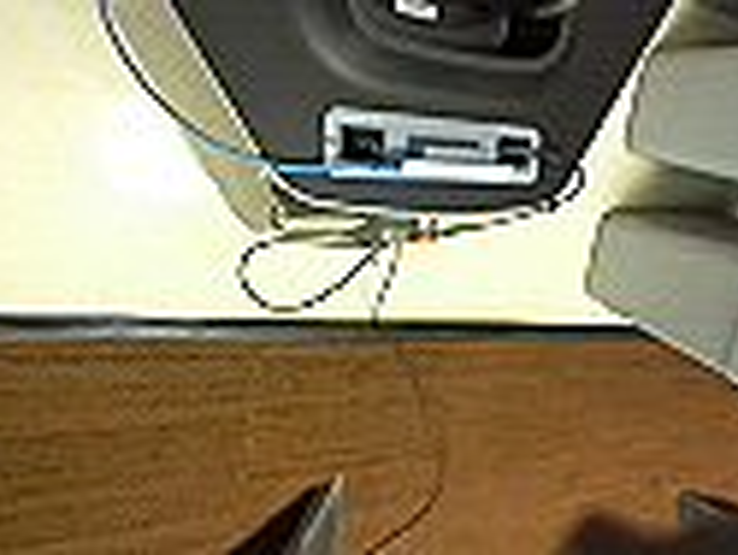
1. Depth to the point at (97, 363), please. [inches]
Roughly 30.5in.
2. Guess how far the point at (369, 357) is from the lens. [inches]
37.1in or so.
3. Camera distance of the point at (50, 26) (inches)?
That's 25.2in.
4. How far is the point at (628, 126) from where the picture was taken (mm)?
Roughly 1006mm.
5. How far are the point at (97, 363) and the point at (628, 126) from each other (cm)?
It's about 99.9cm.
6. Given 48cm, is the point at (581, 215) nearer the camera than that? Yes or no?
no
